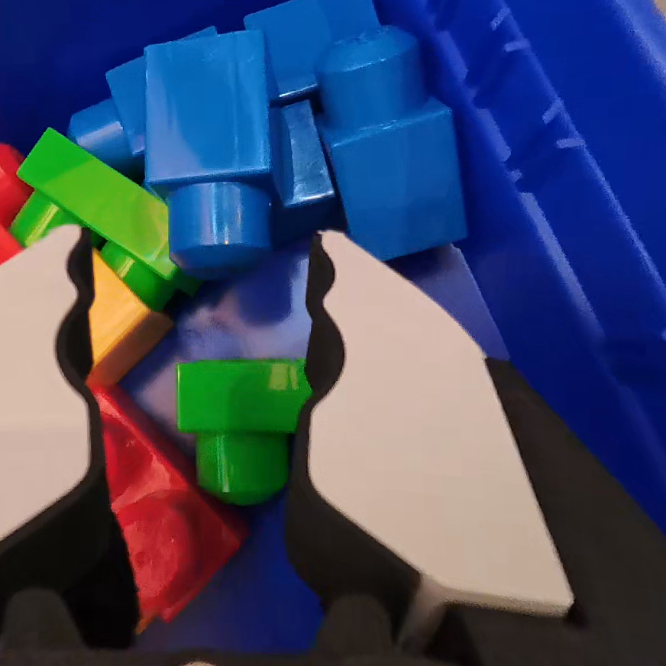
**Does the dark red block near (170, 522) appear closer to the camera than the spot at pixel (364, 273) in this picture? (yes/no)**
no

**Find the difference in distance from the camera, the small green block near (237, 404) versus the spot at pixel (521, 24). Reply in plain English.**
The distance from the camera to the small green block near (237, 404) minus the distance to the spot at pixel (521, 24) comes out to 0.035 m.

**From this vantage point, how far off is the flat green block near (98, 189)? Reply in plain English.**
The camera sees the flat green block near (98, 189) at a depth of 0.174 m.

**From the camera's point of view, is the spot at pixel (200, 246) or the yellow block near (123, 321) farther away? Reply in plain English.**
Between the yellow block near (123, 321) and the spot at pixel (200, 246), the one lying at greater depth is the yellow block near (123, 321).

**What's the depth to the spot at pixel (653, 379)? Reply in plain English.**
The distance between the lens and the spot at pixel (653, 379) is 0.140 m.

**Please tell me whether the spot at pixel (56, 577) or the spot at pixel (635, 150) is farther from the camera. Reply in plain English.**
Given the spot at pixel (56, 577) and the spot at pixel (635, 150), the farther one from the lens is the spot at pixel (635, 150).

